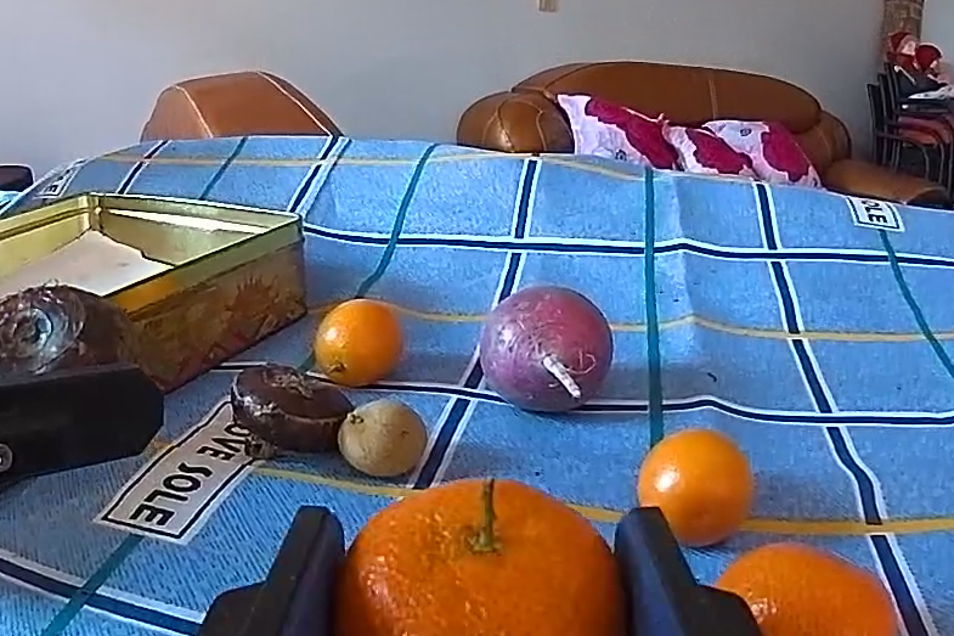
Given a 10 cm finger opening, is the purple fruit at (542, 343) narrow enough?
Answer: Yes
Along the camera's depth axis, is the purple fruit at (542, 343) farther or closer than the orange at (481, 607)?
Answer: Farther
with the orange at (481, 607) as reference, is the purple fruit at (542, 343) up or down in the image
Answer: Up
